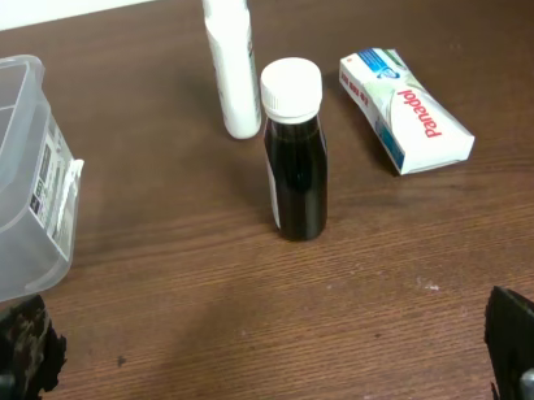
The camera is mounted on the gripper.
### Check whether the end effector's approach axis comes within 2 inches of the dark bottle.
Yes.

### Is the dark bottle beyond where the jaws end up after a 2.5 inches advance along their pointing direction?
Yes.

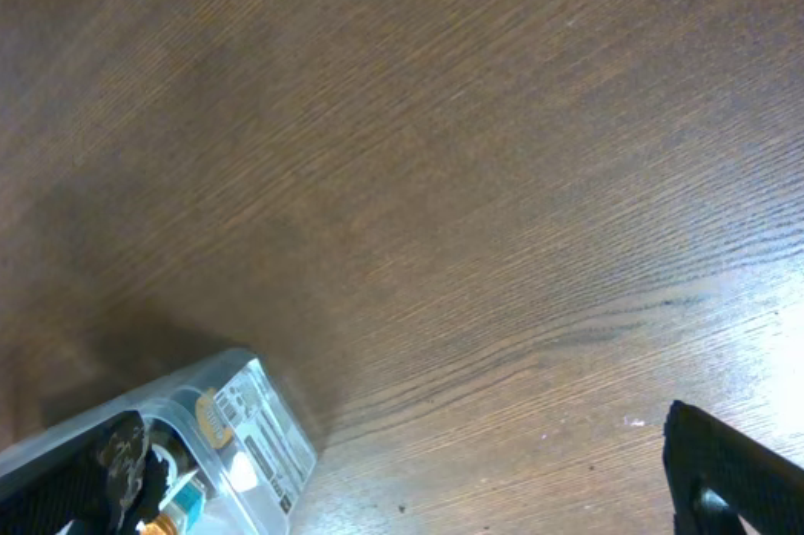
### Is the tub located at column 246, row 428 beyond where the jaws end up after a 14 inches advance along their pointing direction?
No.

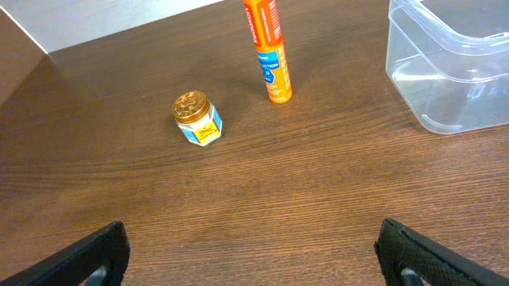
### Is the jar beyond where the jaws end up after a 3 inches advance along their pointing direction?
Yes.

